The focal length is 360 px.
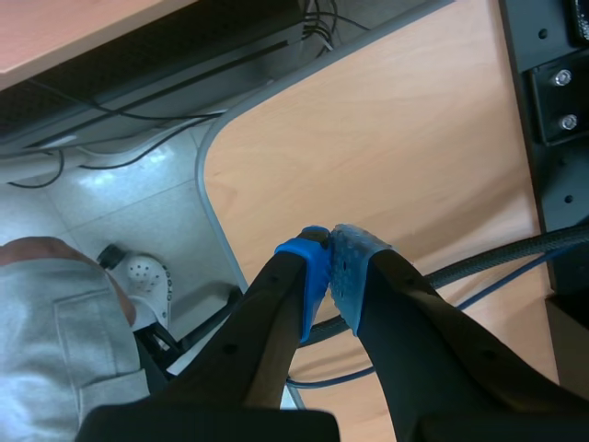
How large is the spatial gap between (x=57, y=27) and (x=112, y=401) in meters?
0.506

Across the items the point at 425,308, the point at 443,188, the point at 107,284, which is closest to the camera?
the point at 425,308

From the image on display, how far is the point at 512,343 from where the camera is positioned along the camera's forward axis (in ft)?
1.014

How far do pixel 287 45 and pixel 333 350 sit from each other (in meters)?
0.386

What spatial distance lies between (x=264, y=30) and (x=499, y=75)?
10.06 inches

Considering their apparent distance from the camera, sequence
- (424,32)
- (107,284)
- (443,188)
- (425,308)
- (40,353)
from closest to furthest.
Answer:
(425,308), (424,32), (443,188), (40,353), (107,284)

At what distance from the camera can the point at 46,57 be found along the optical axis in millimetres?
251

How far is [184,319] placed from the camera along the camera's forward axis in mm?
1100

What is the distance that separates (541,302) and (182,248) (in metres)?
0.912

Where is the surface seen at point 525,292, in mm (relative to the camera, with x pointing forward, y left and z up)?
(295, -187, -53)

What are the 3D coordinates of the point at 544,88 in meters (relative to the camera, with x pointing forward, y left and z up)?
(0.235, -0.162, 0.092)

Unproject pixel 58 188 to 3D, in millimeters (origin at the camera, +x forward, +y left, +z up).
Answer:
(969, 645, 107)

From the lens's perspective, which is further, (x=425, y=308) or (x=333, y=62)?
(x=333, y=62)

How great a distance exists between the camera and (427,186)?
0.270m

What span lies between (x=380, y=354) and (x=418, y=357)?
0.022 meters

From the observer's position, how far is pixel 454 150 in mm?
263

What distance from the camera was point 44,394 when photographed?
49.9cm

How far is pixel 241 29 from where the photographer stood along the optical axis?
1.278 ft

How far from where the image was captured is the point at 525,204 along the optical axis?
0.275 m

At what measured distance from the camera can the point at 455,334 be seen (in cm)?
7.2

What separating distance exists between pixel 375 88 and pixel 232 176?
118 millimetres

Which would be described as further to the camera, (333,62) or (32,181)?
(32,181)

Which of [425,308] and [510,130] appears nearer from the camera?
[425,308]
